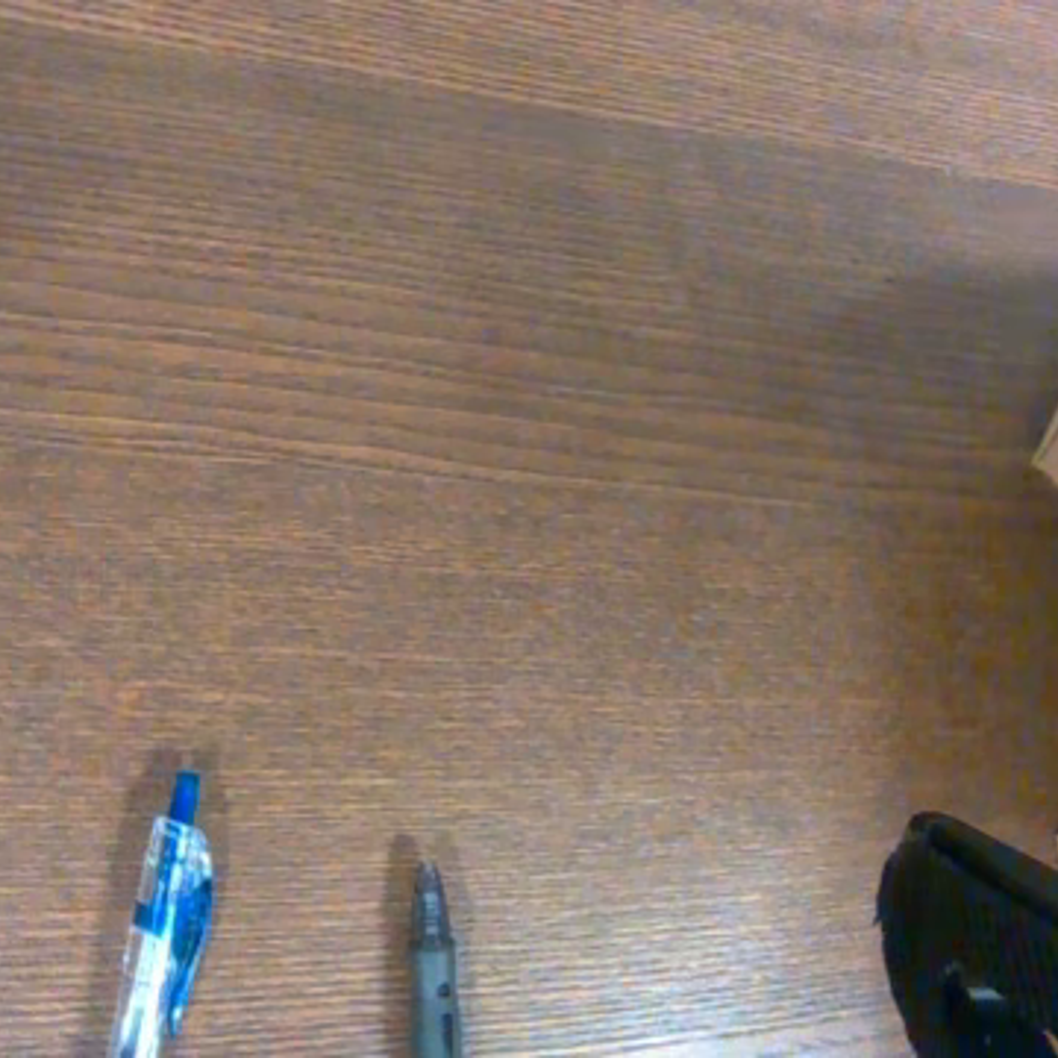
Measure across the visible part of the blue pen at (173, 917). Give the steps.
Physical size ≈ 1.7 cm
Edges: (133, 911), (211, 924)
Size in pixels = √((211 − 133)² + (924 − 911)²) = 79 px
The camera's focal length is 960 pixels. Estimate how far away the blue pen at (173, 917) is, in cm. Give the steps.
Distance from the camera = focal length × physical size / size in pixels = 960 × 1.7 / 79 = 20.7 cm
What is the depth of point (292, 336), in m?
0.234
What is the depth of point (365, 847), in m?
0.222
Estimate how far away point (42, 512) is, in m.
0.217
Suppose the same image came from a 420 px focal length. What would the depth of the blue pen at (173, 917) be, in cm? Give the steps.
Distance from the camera = focal length × physical size / size in pixels = 420 × 1.7 / 79 = 9.0 cm
